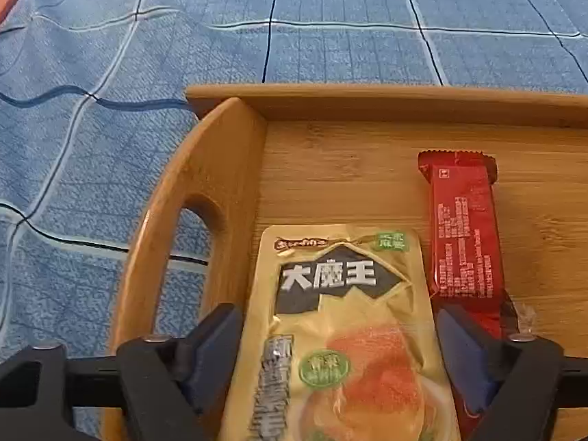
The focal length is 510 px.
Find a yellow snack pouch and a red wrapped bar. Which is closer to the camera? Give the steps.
Yellow snack pouch: pixel (339, 341), depth ≈ 17.4 cm
Red wrapped bar: pixel (466, 238), depth ≈ 19.4 cm
Depths: 17.4 < 19.4
Closer to the camera: yellow snack pouch
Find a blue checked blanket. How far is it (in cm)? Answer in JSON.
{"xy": [4, 170], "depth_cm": 24.0}
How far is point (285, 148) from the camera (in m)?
0.251
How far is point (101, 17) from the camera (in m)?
0.362
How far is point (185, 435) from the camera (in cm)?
6.6
